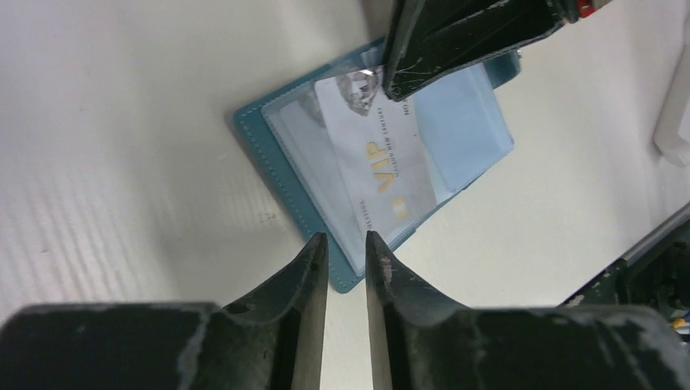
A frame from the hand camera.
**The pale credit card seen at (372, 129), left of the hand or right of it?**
right

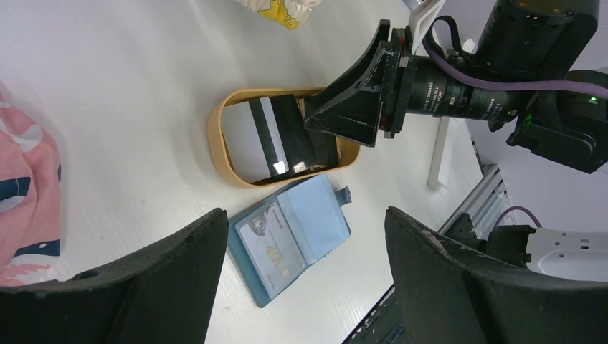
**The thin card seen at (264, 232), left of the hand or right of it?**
left

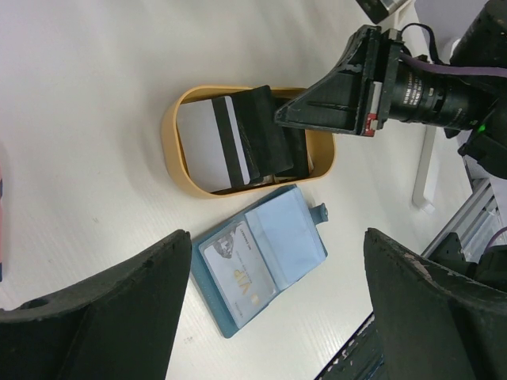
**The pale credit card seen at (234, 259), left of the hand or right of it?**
left

